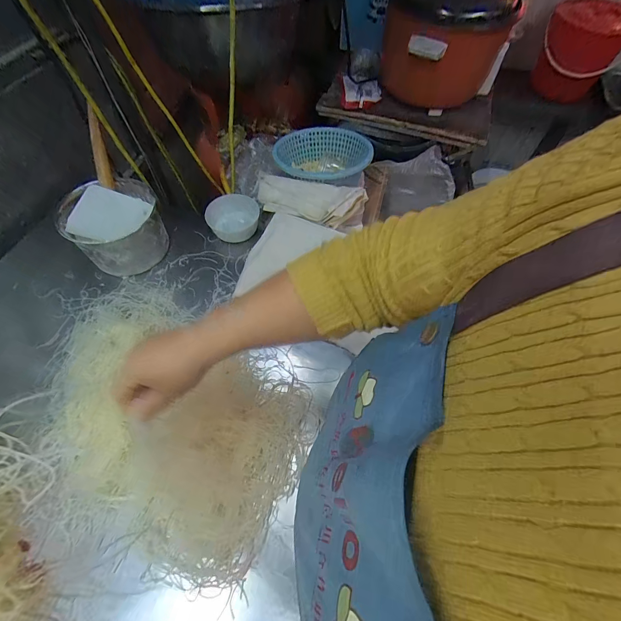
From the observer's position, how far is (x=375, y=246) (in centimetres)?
29.9

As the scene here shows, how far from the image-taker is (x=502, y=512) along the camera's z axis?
0.130m

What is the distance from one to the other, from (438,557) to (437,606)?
0.057ft

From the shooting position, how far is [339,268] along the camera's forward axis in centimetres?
30.4

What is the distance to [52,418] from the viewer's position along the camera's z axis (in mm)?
512

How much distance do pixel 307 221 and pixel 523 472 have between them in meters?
0.639

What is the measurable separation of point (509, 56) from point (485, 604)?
1460 mm

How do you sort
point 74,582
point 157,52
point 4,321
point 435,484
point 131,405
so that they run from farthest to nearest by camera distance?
point 157,52 → point 4,321 → point 74,582 → point 131,405 → point 435,484

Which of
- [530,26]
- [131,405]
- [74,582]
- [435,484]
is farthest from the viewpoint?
[530,26]

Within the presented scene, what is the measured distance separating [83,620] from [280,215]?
2.325 ft

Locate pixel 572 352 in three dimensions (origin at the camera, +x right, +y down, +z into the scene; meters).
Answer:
(0.106, 0.017, 0.130)

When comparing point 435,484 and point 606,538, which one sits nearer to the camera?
point 606,538

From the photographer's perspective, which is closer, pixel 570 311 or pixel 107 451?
pixel 570 311

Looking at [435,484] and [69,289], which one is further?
[69,289]

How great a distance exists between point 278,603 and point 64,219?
0.713 meters

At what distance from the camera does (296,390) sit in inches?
22.12

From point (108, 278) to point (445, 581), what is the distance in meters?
0.740

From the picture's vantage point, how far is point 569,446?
120 millimetres

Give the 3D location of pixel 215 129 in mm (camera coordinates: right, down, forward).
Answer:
(-312, -593, 1049)

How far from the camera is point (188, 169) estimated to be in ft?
3.639

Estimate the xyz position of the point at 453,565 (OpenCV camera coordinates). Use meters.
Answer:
(0.062, 0.110, 0.139)

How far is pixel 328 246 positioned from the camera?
0.321 metres

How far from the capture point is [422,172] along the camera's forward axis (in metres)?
0.941
